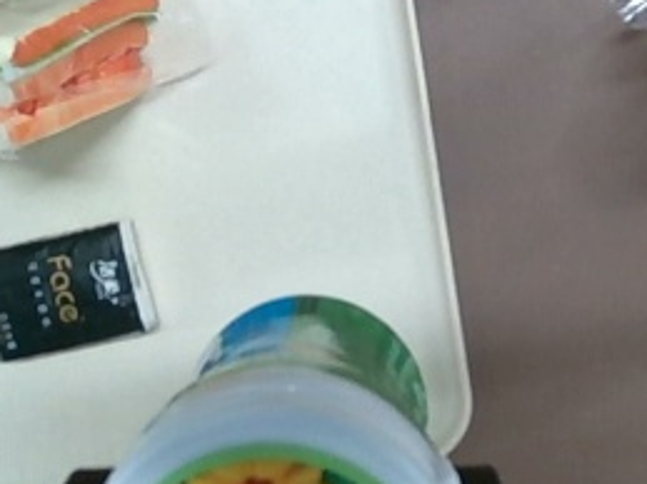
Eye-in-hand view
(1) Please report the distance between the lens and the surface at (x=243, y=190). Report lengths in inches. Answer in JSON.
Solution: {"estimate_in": 19}
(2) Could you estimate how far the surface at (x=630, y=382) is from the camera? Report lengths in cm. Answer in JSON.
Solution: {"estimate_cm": 48}
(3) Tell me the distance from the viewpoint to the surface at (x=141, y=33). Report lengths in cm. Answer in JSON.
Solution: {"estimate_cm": 46}
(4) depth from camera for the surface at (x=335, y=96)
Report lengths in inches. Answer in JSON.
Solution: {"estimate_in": 18}
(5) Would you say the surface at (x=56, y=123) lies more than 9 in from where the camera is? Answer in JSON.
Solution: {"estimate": true}
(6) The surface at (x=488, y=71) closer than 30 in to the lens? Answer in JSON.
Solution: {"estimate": true}
